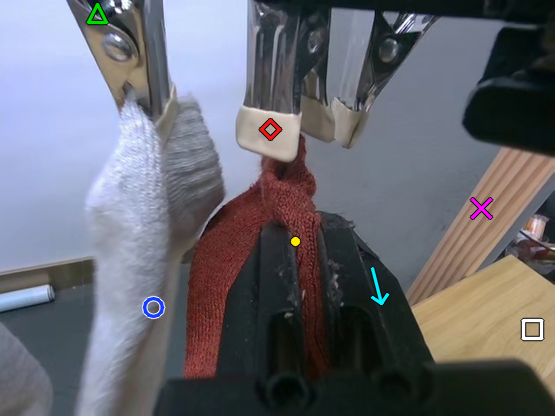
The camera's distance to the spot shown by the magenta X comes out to 325 mm.
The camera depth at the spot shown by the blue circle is 95 mm.
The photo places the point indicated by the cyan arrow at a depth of 65 mm.
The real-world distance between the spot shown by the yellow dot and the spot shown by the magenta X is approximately 308 mm.
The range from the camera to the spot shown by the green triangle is 80 mm.
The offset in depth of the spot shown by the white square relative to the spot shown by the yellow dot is 226 mm.
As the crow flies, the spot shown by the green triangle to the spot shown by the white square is 386 mm.
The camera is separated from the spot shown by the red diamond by 104 mm.
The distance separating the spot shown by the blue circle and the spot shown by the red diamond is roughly 62 mm.
